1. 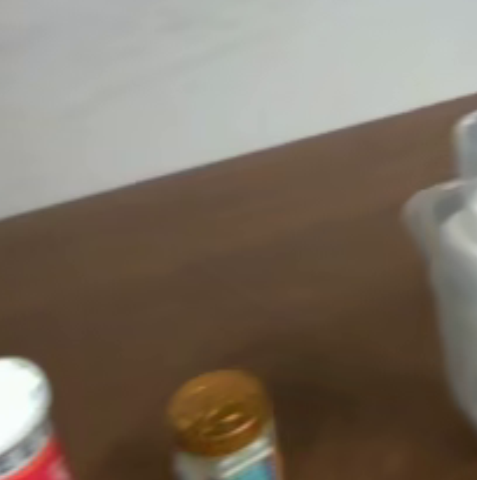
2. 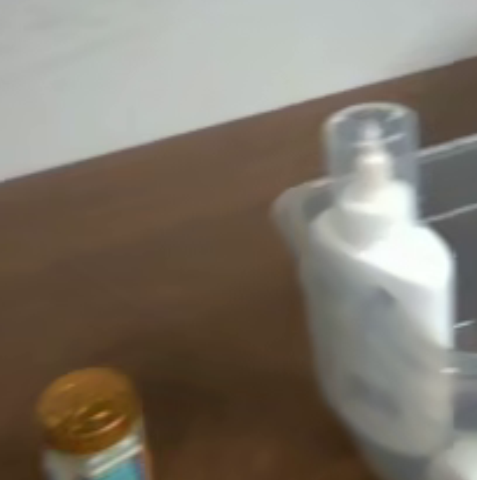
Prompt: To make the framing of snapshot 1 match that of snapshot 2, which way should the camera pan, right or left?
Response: Right.

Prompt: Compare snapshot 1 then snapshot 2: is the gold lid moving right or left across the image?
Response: Left.

